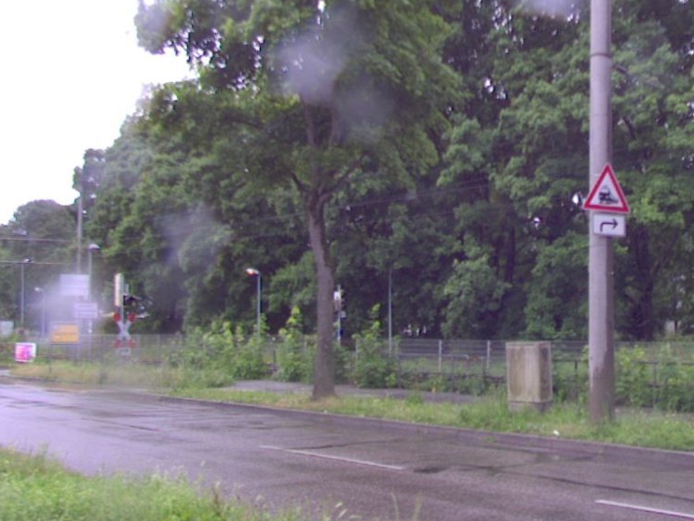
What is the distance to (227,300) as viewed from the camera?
194 ft

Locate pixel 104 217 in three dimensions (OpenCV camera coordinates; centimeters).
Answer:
(-1634, -279, 6855)

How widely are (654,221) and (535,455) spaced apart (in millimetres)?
19464

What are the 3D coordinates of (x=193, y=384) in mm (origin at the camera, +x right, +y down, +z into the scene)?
(-4075, 3311, 26405)

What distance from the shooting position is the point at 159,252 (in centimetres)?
5954

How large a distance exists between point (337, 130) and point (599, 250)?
47.5ft

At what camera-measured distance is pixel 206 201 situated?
54190mm

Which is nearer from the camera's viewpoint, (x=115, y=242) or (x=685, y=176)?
(x=685, y=176)

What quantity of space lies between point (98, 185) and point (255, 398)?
5561 cm

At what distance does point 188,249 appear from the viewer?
55.1 meters

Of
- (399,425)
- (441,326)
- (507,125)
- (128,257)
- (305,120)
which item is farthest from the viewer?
(128,257)

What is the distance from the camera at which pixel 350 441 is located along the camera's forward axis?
47.2 feet

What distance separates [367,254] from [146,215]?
25.5 metres

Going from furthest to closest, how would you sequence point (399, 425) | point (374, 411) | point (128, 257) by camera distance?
point (128, 257) > point (374, 411) > point (399, 425)

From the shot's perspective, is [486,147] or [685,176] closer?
[685,176]

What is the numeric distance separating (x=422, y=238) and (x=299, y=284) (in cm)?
1107

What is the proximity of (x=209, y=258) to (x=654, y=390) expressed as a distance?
4605 cm

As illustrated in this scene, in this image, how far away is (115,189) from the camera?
64.9 m

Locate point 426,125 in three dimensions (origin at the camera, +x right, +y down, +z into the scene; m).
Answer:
(1.82, -2.96, 21.05)

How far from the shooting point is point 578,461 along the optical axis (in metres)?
13.3

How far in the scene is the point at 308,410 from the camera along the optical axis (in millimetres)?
18424

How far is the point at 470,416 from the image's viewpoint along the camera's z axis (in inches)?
594

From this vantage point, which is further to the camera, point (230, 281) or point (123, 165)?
point (123, 165)
